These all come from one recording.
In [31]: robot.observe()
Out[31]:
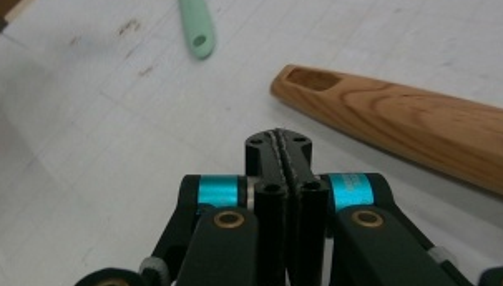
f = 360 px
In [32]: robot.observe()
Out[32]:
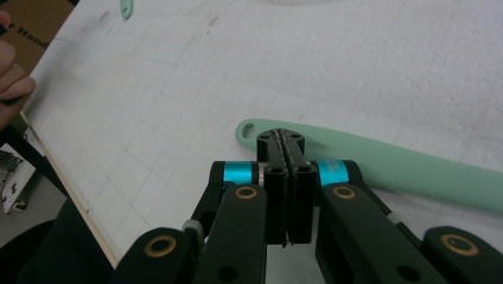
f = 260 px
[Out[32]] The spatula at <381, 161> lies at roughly 7.8 centimeters from the camera.
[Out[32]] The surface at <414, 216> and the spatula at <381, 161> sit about 2.1 centimeters from each other.
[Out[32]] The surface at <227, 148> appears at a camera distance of 13.2 centimeters.
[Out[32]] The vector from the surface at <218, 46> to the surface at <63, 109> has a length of 22.0 centimeters.
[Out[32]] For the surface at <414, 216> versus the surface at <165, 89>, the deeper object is the surface at <165, 89>.
